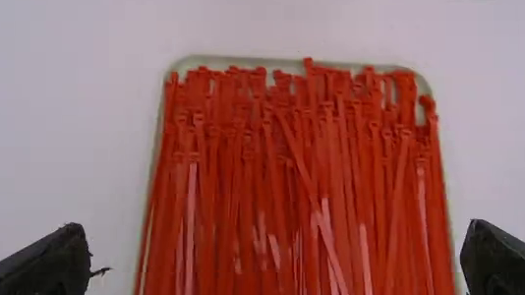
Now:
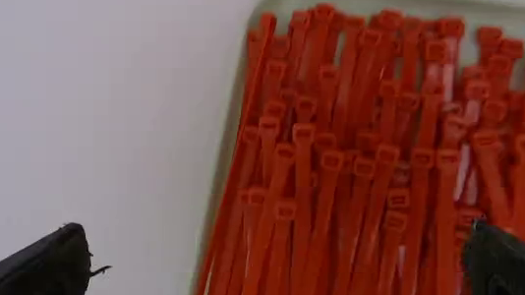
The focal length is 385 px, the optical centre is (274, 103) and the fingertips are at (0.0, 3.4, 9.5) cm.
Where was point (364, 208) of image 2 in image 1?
[232, 153]
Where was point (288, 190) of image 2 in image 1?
[194, 148]
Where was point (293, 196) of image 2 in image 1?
[197, 151]
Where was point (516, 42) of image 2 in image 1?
[288, 74]
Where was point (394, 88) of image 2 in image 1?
[239, 98]
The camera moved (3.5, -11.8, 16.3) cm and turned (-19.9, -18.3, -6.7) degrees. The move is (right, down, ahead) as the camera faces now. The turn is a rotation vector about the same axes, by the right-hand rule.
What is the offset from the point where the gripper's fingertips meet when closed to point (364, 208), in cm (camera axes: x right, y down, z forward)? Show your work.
Match in image 1: (232, 153)
Lens distortion: small
Corrected for the turn = (232, 153) rotated by (19.9, 18.3, 6.7) degrees = (360, 19)
Disparity in y = 19 - 208 = -189 px
Pixels from centre = 19 - 103 = -84 px
Depth = (focal length * move down - pixels from centre * move ahead) / disparity = (385 * (-11.8) - (-84) * 16.3) / (-189) = (-4543 - (-1369.2)) / (-189) = -3173.8 / (-189) = 16.8 cm
Right of the camera = (x - centre x) * depth / focal length = (364 - 274) * 16.8 / 385 = 3.9 cm
Down from the camera = (y - centre y) * depth / focal length = (208 - 103) * 16.8 / 385 = 4.6 cm
Offset = (right, down, depth) - fingertips = (3.9, 4.6, 16.8) - (0.0, 3.4, 9.5) = (3.9, 1.2, 7.3) cm
Would the fingertips close on that exact spot? no
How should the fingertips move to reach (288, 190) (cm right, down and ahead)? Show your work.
Match in image 1: (194, 148)
Lens distortion: small
Corrected for the turn = (194, 148) rotated by (19.9, 18.3, 6.7) degrees = (322, 9)
Disparity in y = 9 - 190 = -181 px
Pixels from centre = 9 - 103 = -94 px
Depth = (focal length * move down - pixels from centre * move ahead) / disparity = (385 * (-11.8) - (-94) * 16.3) / (-181) = (-4543 - (-1532.2)) / (-181) = -3010.8 / (-181) = 16.6 cm
Right of the camera = (x - centre x) * depth / focal length = (288 - 274) * 16.6 / 385 = 0.6 cm
Down from the camera = (y - centre y) * depth / focal length = (190 - 103) * 16.6 / 385 = 3.8 cm
Offset = (right, down, depth) - fingertips = (0.6, 3.8, 16.6) - (0.0, 3.4, 9.5) = (0.6, 0.4, 7.1) cm
Would the fingertips close on that exact spot? no
